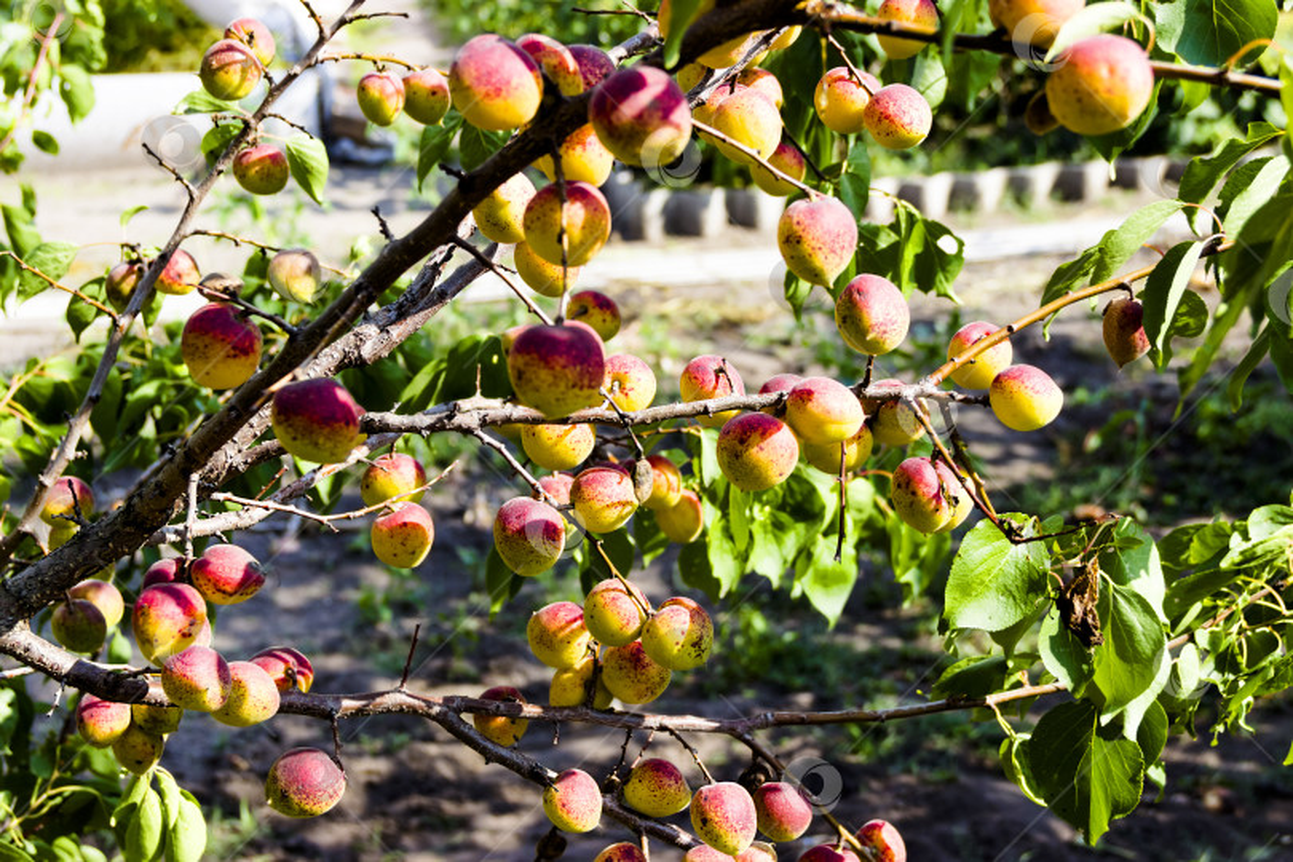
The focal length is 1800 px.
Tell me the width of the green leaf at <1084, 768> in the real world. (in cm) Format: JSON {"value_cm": 5.2}
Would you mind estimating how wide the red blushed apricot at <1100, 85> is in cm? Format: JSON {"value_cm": 4.0}
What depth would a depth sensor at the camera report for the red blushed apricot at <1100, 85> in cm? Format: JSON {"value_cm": 66.0}
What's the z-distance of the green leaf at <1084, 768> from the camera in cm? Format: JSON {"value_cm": 91.0}
